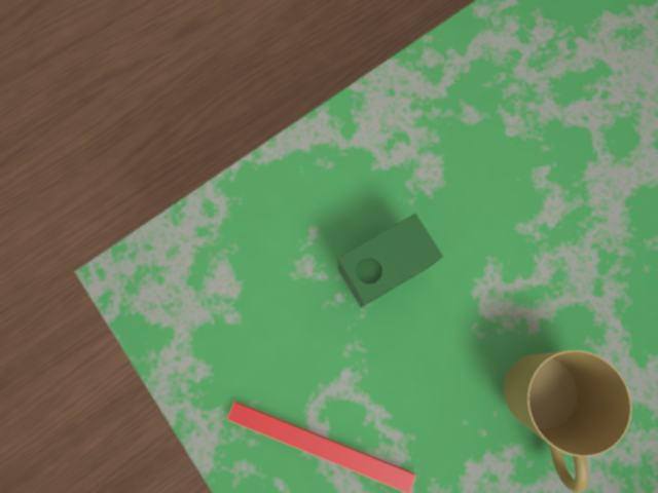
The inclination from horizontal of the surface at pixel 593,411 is 85 degrees.
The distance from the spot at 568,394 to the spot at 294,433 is 27.4 cm.
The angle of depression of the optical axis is 80 degrees.
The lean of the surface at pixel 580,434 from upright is 5 degrees.
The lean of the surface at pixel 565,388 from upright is 90 degrees.
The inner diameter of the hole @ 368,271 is 2.4 cm.
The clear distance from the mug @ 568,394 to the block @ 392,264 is 12.2 cm.
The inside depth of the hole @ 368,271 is 0.8 cm.
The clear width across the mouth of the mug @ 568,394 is 8.4 cm.
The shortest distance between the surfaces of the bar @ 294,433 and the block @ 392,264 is 13.3 cm.
